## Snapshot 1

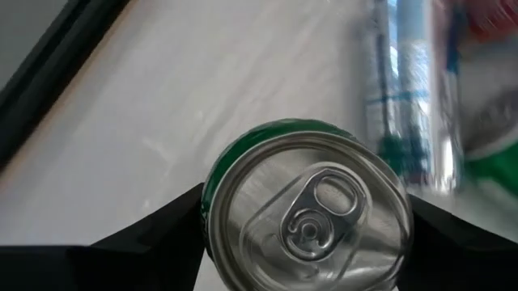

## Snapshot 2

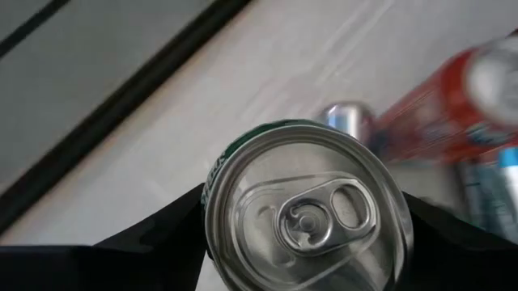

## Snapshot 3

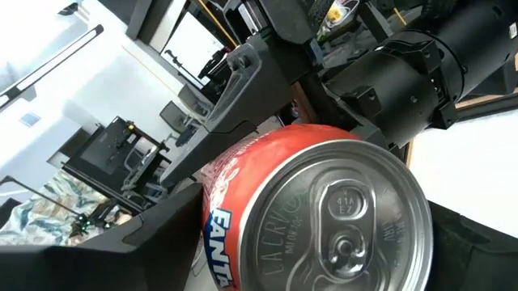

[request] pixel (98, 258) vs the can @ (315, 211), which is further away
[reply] The can @ (315, 211)
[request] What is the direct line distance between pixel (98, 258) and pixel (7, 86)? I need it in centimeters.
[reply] 429.6 cm
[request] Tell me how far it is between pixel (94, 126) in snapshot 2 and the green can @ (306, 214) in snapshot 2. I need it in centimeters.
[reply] 24.2 cm
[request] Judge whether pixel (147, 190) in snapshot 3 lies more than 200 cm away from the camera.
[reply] Yes
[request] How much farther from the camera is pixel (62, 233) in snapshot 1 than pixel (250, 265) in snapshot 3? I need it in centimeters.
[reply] 11.4 cm
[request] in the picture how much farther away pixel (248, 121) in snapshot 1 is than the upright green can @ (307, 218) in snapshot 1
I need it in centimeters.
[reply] 11.4 cm
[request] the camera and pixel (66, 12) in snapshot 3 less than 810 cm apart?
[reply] Yes
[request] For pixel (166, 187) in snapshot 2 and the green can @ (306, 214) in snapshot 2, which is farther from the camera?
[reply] Pixel (166, 187) in snapshot 2
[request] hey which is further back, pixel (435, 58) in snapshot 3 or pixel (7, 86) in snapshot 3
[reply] Pixel (7, 86) in snapshot 3
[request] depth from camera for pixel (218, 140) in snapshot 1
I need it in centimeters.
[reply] 18.6 cm
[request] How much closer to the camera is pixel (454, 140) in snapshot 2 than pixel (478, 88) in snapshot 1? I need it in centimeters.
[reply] 3.4 cm
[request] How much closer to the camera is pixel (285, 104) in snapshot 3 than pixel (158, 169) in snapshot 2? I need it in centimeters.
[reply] 13.2 cm
